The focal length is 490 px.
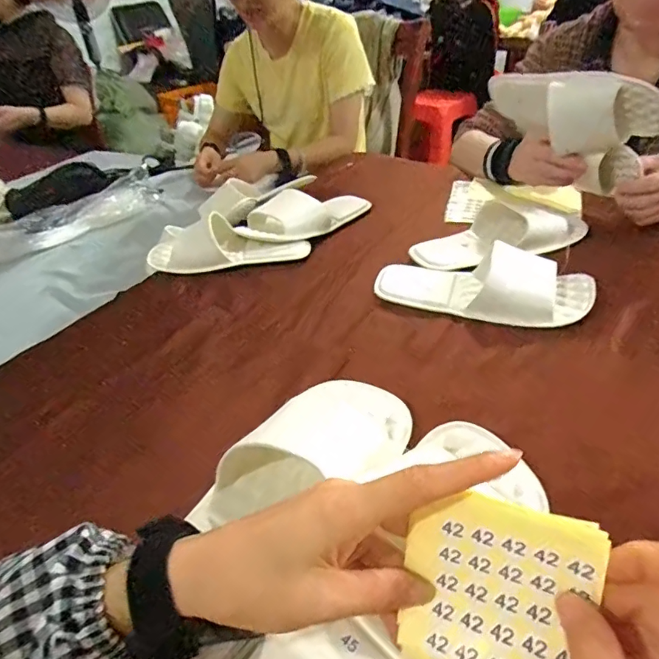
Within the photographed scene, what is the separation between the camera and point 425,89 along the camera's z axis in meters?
2.511

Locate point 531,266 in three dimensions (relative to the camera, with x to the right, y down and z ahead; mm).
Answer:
(222, -69, 533)

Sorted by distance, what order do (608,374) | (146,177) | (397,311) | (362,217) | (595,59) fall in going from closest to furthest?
(608,374), (397,311), (362,217), (595,59), (146,177)

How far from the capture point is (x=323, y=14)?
3.612ft

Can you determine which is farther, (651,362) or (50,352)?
(50,352)

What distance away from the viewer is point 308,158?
3.935 feet

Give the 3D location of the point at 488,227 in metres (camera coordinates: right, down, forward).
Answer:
(0.216, -0.138, 0.660)

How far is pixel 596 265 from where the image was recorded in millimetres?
598

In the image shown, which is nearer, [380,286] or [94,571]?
[94,571]

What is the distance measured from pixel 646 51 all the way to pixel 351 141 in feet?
2.047

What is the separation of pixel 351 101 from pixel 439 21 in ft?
5.151

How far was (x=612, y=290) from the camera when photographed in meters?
0.555

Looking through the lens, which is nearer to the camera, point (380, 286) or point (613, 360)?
point (613, 360)

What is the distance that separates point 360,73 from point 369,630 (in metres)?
1.086

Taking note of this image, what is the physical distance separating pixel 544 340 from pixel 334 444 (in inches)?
10.18

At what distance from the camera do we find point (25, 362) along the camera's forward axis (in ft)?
1.801

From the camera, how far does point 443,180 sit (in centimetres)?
84.6

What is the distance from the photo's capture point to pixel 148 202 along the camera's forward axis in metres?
1.107

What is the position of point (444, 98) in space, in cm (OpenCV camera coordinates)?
(58.7, -118.3, 249.2)

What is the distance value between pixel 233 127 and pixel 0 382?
1.055 m

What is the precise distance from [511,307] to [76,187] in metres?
1.042

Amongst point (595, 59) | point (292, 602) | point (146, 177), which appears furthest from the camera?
point (146, 177)

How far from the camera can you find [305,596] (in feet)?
0.735
